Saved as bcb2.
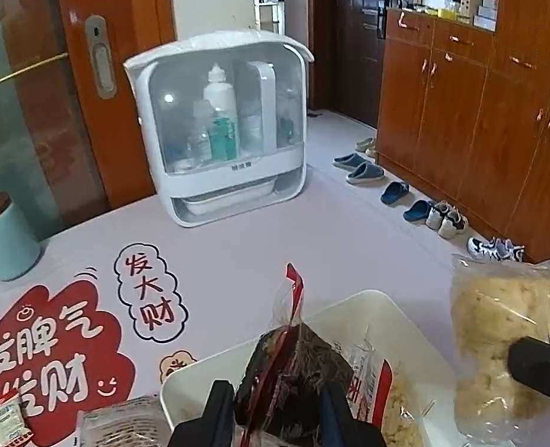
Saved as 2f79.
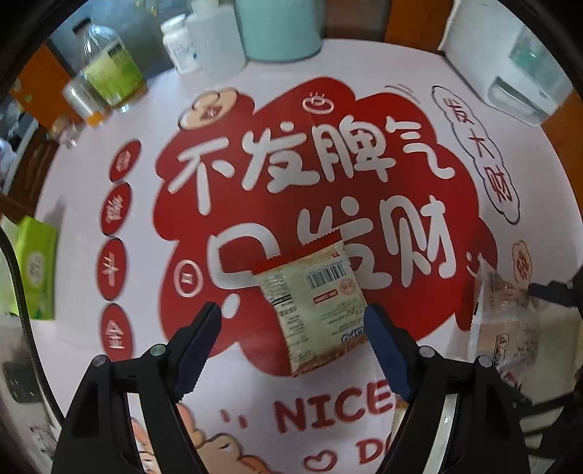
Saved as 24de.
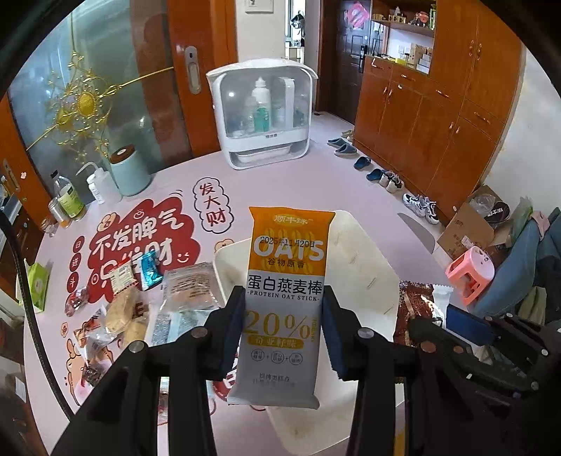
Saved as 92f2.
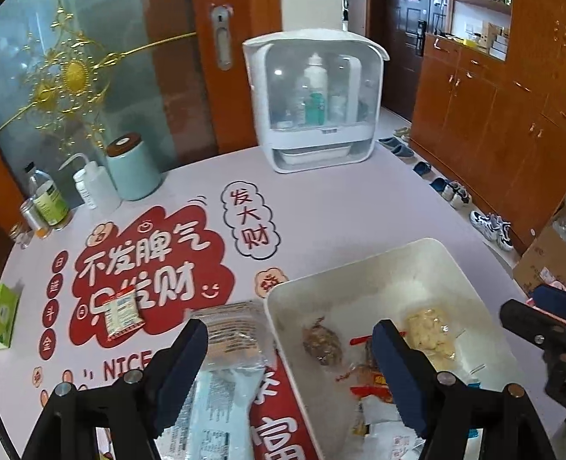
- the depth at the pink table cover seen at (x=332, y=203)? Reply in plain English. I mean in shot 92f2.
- Roughly 50.8 cm from the viewpoint.
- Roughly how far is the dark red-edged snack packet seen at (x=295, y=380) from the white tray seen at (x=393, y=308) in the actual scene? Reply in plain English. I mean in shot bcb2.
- Looks like 27.4 cm.
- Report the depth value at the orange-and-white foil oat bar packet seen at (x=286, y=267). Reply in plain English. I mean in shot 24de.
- Roughly 11.2 cm from the viewpoint.
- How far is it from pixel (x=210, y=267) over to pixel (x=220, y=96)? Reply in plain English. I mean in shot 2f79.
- Straight line: 20.6 cm.
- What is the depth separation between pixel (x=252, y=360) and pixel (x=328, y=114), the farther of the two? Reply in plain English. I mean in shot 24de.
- The gap is 271.3 cm.
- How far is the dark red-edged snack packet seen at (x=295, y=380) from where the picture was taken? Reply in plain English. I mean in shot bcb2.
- It's roughly 10.7 cm from the lens.
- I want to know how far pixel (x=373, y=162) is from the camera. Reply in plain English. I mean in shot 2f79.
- The camera is 18.2 cm from pixel (x=373, y=162).
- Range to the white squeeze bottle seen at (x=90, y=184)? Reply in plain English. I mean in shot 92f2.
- The depth is 48.0 cm.
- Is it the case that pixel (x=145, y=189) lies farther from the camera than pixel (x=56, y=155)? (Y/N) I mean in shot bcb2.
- Y
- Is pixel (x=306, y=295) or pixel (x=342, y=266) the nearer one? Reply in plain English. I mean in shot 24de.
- pixel (x=306, y=295)
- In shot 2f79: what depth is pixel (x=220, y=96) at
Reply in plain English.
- It's roughly 21.7 cm from the lens.
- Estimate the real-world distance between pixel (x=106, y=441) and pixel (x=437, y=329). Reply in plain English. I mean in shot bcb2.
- Approximately 40.9 cm.
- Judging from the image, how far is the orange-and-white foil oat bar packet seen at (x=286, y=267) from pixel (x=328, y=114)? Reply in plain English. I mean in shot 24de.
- Roughly 336.9 cm in a straight line.
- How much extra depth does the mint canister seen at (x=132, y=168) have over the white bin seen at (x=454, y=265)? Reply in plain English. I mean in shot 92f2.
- I'd say 21.2 cm.
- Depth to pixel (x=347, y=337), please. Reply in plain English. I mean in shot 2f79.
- Close to 13.5 cm.
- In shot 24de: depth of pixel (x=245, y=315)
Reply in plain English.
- Maybe 10.6 cm.
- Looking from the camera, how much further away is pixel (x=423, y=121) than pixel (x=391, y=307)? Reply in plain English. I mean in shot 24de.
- Pixel (x=423, y=121) is 92.4 cm farther back.
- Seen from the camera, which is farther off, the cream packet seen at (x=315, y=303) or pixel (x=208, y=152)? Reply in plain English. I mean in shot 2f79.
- Pixel (x=208, y=152).
